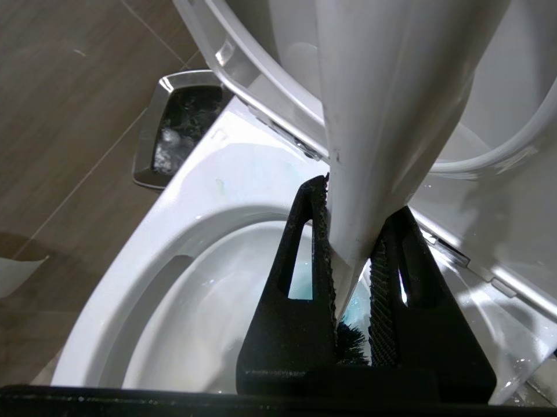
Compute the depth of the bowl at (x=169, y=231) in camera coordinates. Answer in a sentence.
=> Measured from the camera, the bowl at (x=169, y=231) is 44 cm away.
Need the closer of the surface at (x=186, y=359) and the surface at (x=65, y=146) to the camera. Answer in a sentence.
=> Of the surface at (x=65, y=146) and the surface at (x=186, y=359), the one nearer the lens is the surface at (x=186, y=359).
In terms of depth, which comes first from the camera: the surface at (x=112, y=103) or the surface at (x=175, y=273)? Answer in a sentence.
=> Weighing the surface at (x=112, y=103) against the surface at (x=175, y=273) for camera distance, the nearer is the surface at (x=175, y=273).
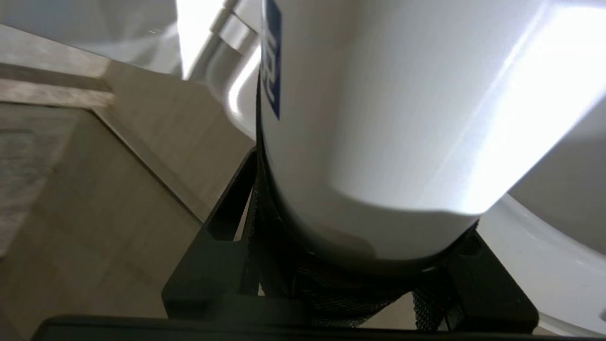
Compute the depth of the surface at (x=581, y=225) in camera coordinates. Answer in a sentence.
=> Measured from the camera, the surface at (x=581, y=225) is 23 cm away.
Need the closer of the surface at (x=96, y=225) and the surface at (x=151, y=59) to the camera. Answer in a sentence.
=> Of the surface at (x=151, y=59) and the surface at (x=96, y=225), the one nearer the lens is the surface at (x=151, y=59).
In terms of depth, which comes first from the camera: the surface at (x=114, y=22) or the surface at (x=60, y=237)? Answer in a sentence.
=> Weighing the surface at (x=114, y=22) against the surface at (x=60, y=237) for camera distance, the nearer is the surface at (x=114, y=22).
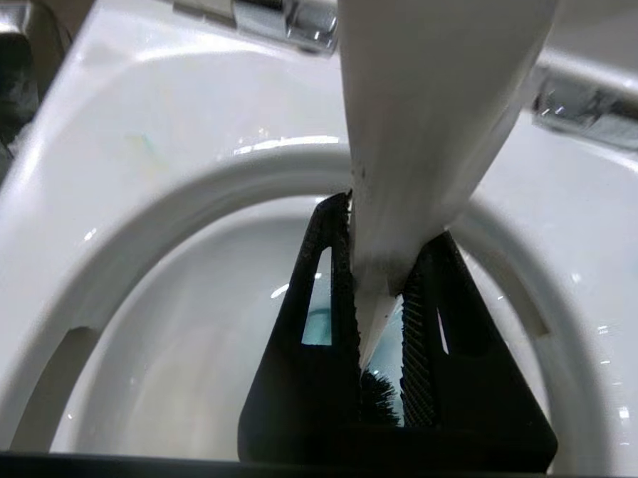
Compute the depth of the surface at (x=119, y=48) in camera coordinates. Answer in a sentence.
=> Measured from the camera, the surface at (x=119, y=48) is 26 cm away.
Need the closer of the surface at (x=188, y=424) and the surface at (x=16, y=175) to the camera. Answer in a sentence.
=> Of the surface at (x=16, y=175) and the surface at (x=188, y=424), the one nearer the lens is the surface at (x=16, y=175).
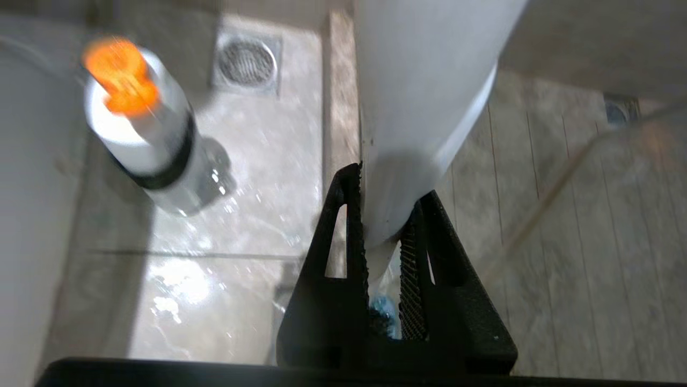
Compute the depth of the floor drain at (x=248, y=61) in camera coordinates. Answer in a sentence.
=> Measured from the camera, the floor drain at (x=248, y=61) is 51 cm away.
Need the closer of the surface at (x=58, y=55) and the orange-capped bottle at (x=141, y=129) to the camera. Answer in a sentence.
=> Of the orange-capped bottle at (x=141, y=129) and the surface at (x=58, y=55), the one nearer the lens is the orange-capped bottle at (x=141, y=129).
